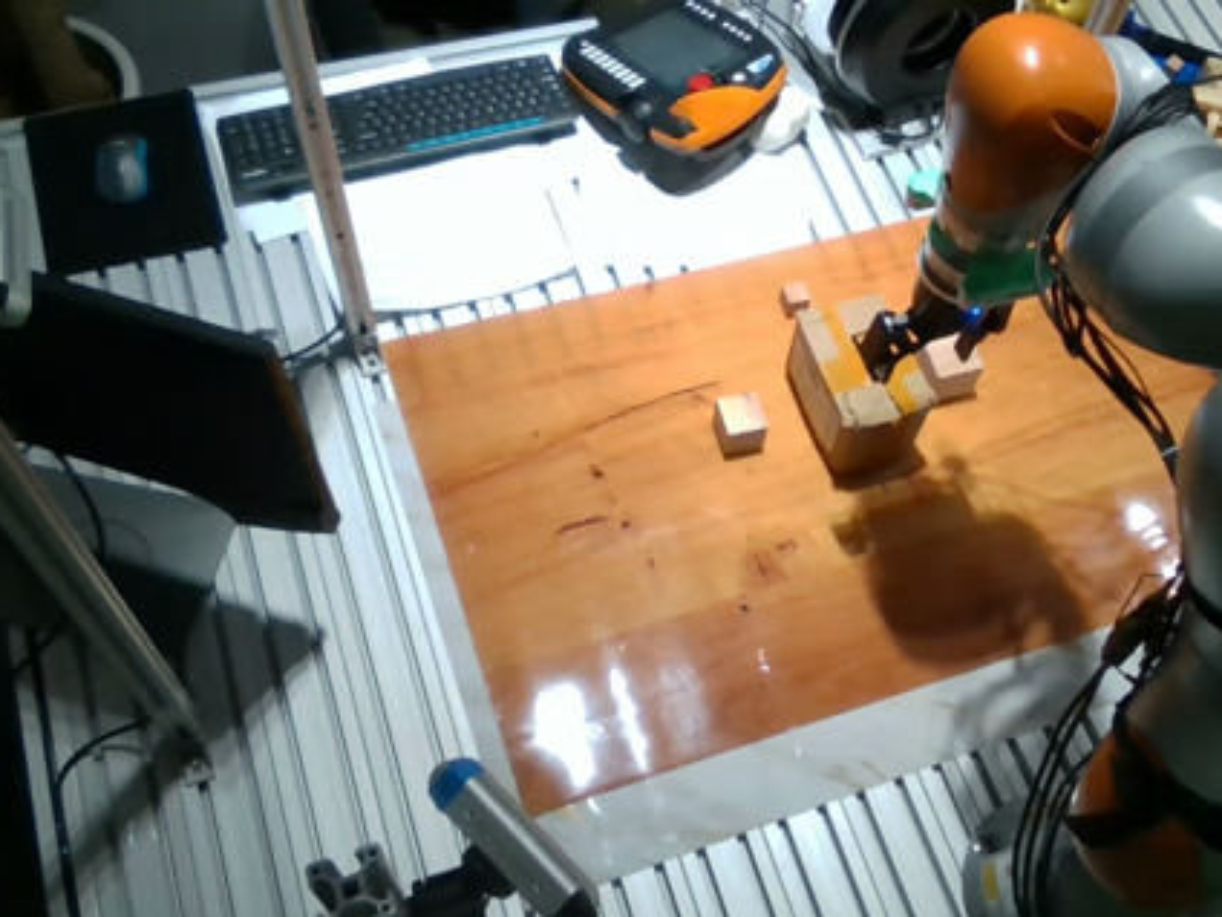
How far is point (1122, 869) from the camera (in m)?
0.957
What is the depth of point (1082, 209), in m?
0.890
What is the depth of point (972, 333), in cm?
128.2
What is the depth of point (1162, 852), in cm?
93.6
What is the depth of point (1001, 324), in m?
1.296
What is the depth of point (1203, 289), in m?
0.825
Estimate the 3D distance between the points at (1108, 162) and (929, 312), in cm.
34.5
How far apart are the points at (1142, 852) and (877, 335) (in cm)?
54.3
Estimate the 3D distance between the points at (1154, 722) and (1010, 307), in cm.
49.1
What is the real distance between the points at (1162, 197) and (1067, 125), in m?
0.150
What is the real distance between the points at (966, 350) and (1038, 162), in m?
0.362
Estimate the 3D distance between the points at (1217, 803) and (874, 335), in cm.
55.2
